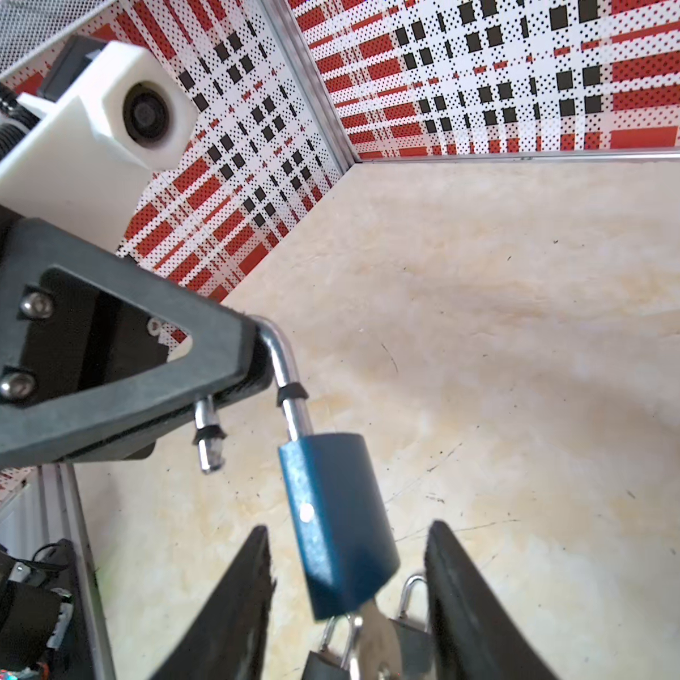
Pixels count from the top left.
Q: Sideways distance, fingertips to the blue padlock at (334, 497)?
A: 0.1 centimetres to the left
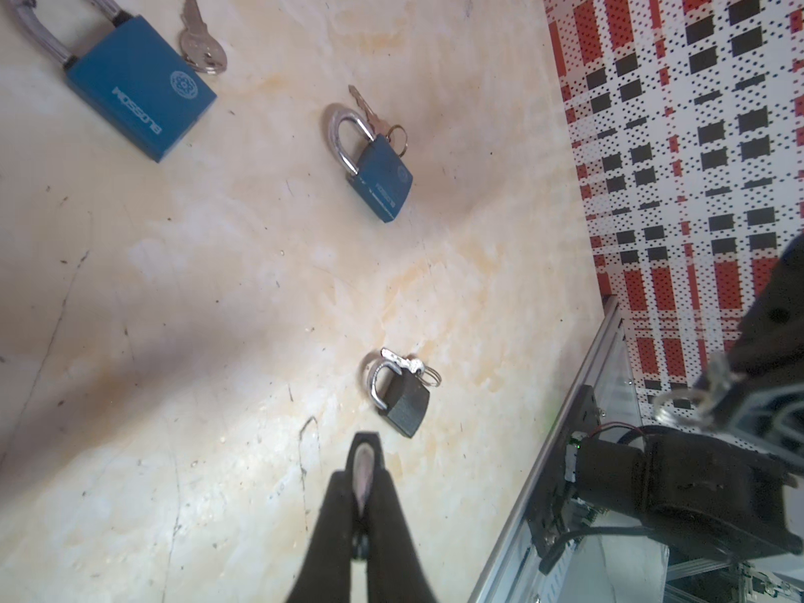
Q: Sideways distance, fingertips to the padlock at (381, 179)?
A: 1.5 centimetres to the right
